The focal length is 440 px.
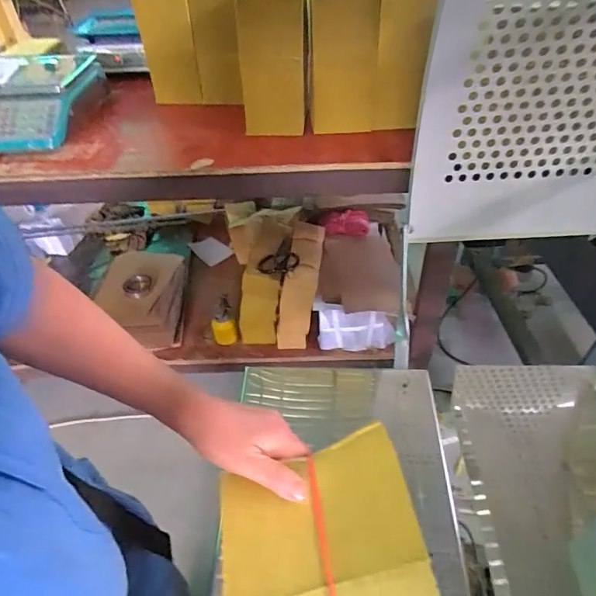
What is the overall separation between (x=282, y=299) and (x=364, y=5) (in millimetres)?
603

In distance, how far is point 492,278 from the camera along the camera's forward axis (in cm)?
159.4

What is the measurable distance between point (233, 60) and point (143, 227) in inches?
30.58

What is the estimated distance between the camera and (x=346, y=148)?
2.691 feet

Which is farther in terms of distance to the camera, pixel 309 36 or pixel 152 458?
pixel 152 458

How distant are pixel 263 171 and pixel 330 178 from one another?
0.408ft

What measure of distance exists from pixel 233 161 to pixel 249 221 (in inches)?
22.61

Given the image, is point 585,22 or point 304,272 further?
point 304,272

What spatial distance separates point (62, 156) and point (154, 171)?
0.644 ft

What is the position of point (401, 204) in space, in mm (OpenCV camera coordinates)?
(298, -267, 1273)

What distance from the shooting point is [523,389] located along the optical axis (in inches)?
35.99

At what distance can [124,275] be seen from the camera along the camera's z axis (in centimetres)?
126.4

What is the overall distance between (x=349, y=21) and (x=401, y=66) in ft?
0.464

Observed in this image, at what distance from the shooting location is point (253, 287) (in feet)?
3.553

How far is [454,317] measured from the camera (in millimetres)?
1667

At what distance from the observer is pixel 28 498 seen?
19.6 cm

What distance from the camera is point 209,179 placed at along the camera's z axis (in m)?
0.803

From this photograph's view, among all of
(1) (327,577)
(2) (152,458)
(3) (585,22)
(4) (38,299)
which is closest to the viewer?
(1) (327,577)

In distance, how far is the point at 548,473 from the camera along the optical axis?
2.912ft

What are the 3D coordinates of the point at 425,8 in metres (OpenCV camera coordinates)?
(0.230, -0.520, 0.807)

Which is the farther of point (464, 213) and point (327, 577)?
point (464, 213)

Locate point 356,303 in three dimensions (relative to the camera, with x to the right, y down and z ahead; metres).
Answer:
(0.138, 0.015, 1.037)

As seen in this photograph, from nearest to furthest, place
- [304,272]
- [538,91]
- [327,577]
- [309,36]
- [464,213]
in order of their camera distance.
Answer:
[327,577], [538,91], [464,213], [309,36], [304,272]
